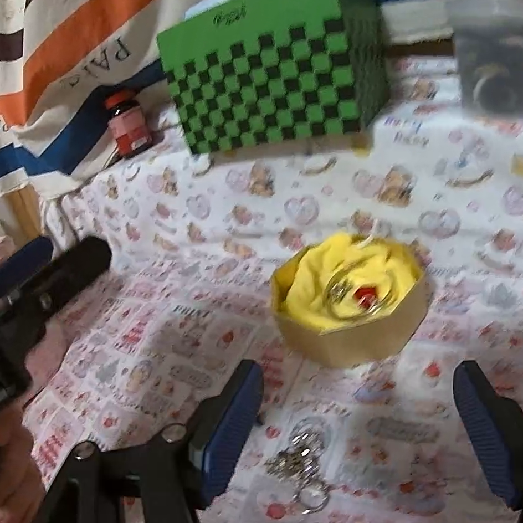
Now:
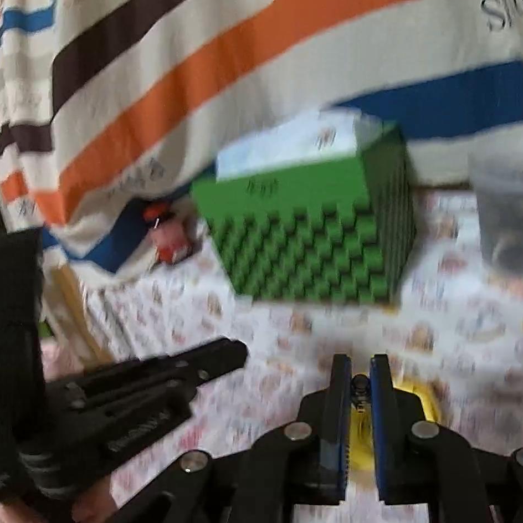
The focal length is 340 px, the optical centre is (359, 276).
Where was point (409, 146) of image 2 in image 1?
[383, 7]
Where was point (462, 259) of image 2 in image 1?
[440, 106]
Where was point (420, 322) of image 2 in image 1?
[395, 167]
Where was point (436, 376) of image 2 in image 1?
[414, 236]
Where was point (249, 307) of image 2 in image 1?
[205, 169]
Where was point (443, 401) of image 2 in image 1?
[423, 273]
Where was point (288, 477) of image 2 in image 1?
on the gripper
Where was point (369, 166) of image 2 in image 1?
out of view
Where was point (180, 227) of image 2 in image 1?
[142, 118]
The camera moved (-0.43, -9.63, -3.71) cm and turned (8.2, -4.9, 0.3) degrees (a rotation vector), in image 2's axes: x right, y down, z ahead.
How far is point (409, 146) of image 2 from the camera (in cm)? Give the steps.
In image 1: (383, 7)
Lens distortion: too large to triangulate
Depth ≈ 32.9 cm
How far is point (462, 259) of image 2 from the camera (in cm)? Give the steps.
In image 1: (440, 106)
Lens distortion: too large to triangulate
Depth ≈ 32.1 cm
